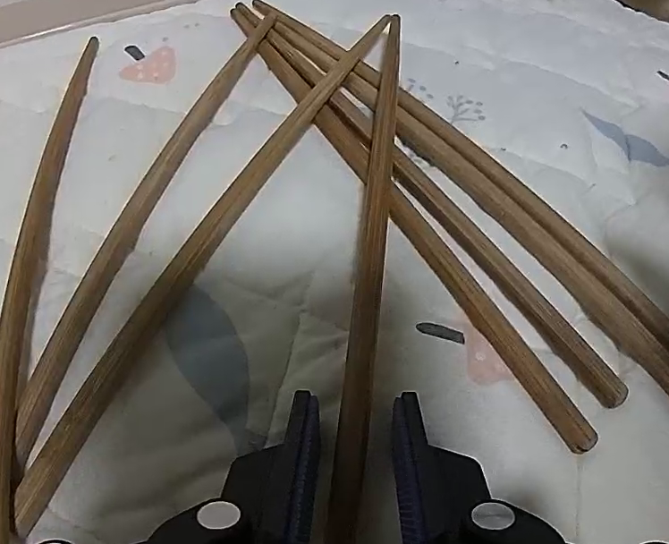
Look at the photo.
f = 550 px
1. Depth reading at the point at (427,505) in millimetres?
81 mm.
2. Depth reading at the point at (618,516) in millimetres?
113 mm.
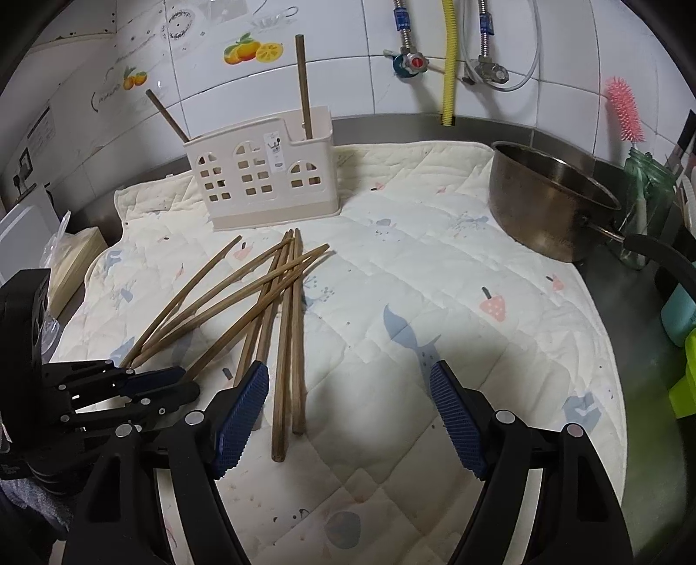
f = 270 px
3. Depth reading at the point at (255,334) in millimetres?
210 mm.
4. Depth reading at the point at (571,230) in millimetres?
202 mm.
